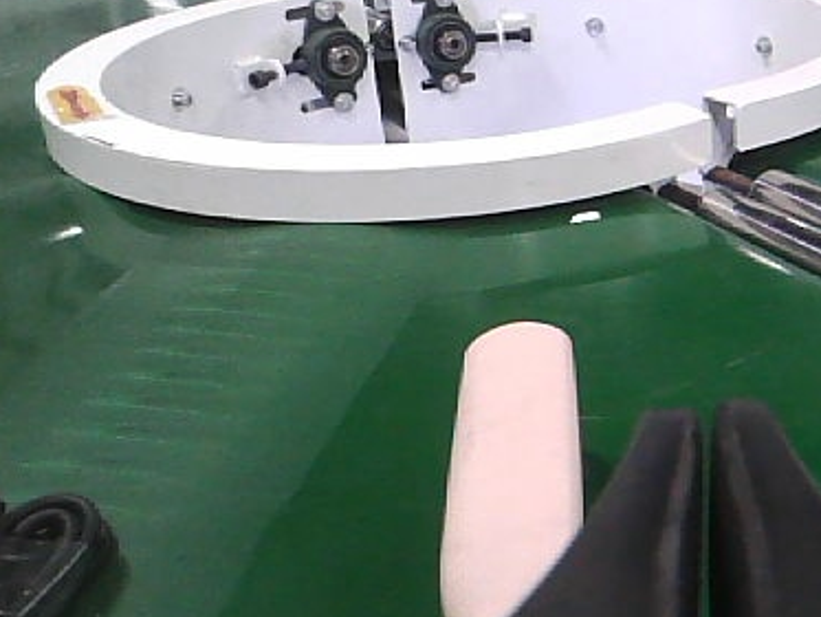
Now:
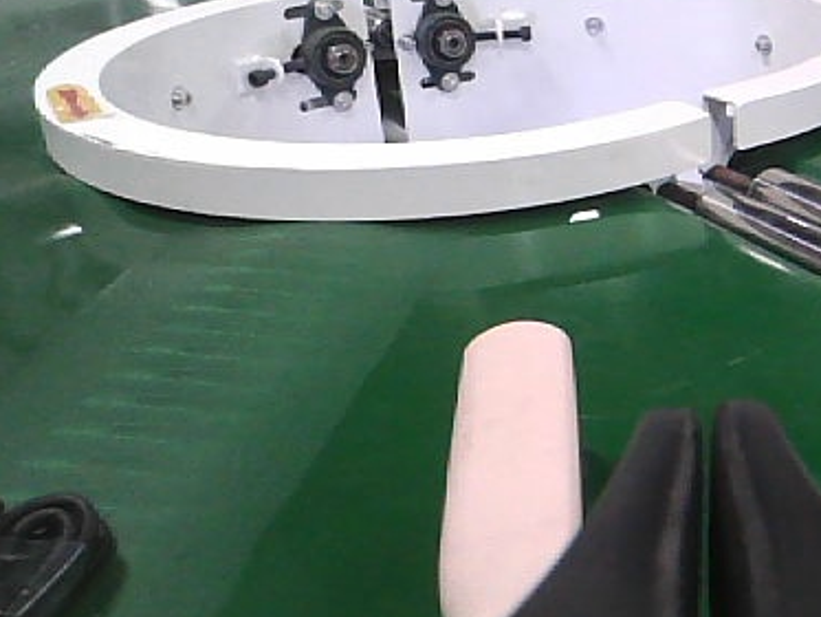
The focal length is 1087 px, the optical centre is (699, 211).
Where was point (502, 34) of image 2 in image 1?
[503, 35]
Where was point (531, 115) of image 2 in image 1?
[532, 116]
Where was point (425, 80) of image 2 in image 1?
[426, 81]
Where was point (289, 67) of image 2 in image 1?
[290, 68]
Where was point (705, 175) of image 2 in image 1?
[705, 176]
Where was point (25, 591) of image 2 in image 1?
[26, 592]
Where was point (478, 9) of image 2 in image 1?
[479, 11]
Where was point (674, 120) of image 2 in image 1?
[675, 121]
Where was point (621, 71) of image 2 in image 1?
[622, 72]
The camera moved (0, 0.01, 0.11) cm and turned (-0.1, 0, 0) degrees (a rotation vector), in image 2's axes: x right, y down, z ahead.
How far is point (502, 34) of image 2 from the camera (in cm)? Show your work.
Match in image 1: (503, 35)
Lens distortion: small
Without the rotation = (503, 35) rotated by (0.1, 0, 0) degrees = (503, 33)
Parallax in x = 503 - 502 = 1 px, too small to triangulate
Estimated depth: about 112.3 cm
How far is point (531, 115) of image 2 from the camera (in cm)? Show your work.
Match in image 1: (532, 116)
Lens distortion: small
Without the rotation = (532, 116) rotated by (0.1, 0, 0) degrees = (532, 114)
Parallax in x = 532 - 531 = 1 px, too small to triangulate
Estimated depth: about 115.5 cm
